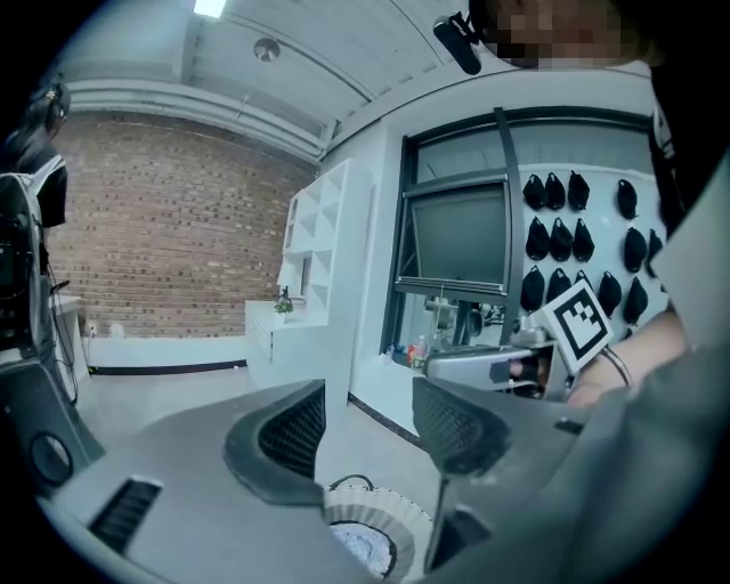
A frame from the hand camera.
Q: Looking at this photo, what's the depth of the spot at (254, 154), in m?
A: about 1.362 m
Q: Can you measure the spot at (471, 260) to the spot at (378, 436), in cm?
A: about 150.0 cm
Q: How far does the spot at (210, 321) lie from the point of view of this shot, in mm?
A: about 1340 mm
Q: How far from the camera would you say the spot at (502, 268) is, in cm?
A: about 105.6 cm
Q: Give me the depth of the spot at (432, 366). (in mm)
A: about 165 mm
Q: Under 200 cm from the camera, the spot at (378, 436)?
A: yes
